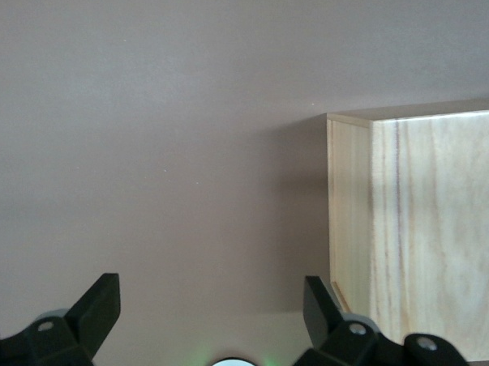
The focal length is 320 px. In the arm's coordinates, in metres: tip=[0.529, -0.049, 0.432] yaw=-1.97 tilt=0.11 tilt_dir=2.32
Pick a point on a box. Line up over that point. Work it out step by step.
Box: pixel (411, 229)
Going straight down, the gripper lands at: (237, 163)
Error right in the image ≈ 0.221 m
Error up in the image ≈ -0.051 m
Image right, in the arm's axes = (cos(yaw), sin(yaw)) = (cos(-1.97), sin(-1.97)) = (-0.389, -0.921)
Image up, in the arm's axes = (-sin(yaw), cos(yaw)) = (0.921, -0.389)
Move = error right × image right + error up × image up = 0.221 × (-0.389, -0.921) + (-0.051) × (0.921, -0.389) = (-0.133, -0.184) m
New position = tip + move = (0.529, -0.049) + (-0.133, -0.184) = (0.396, -0.233) m
Length of the move = √((-0.133)² + (-0.184)²) = 0.227 m
Lined up to begin with (within 0.02 m)? 0.227 ≥ 0.02, so no
